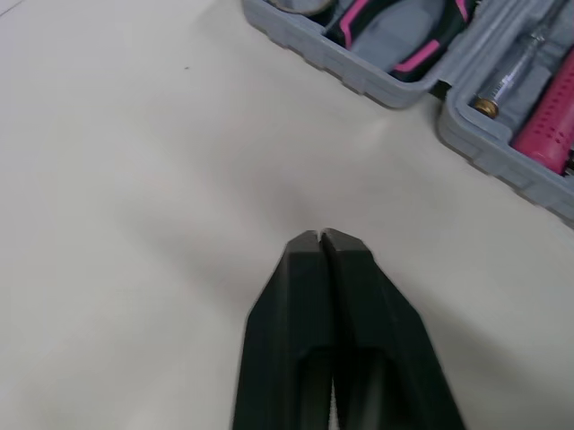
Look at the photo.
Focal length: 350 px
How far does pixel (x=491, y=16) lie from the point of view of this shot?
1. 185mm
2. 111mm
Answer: 1
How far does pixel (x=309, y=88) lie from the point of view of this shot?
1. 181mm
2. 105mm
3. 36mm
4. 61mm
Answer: 1
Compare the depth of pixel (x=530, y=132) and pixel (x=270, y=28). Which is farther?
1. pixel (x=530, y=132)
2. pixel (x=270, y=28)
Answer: 2
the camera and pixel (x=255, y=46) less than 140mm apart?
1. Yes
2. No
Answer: 2
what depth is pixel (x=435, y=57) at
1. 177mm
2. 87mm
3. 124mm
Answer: 1
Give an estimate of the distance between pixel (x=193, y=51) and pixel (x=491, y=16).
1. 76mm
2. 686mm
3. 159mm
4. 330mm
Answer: 3
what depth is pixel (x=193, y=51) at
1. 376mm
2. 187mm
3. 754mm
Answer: 2
